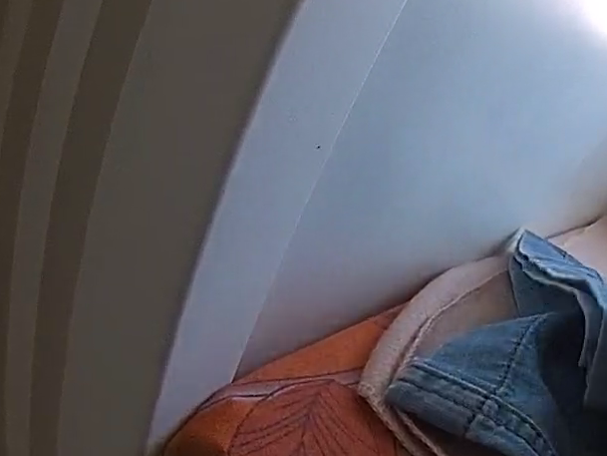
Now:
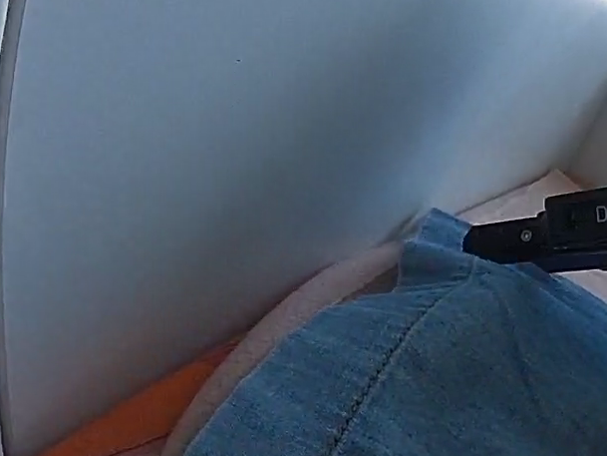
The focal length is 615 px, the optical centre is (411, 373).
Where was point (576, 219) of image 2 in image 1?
moved
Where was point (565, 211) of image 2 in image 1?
moved
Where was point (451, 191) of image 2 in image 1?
[533, 222]
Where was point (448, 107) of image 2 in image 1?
[545, 148]
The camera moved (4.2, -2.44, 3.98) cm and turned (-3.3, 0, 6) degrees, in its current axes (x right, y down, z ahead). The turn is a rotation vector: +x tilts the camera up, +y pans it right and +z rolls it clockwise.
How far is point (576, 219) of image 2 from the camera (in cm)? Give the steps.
Match in image 1: it moved, so can't triangulate
Depth by eye ≈ 22.9 cm
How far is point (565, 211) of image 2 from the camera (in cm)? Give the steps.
Match in image 1: it moved, so can't triangulate
Depth by eye ≈ 23.1 cm
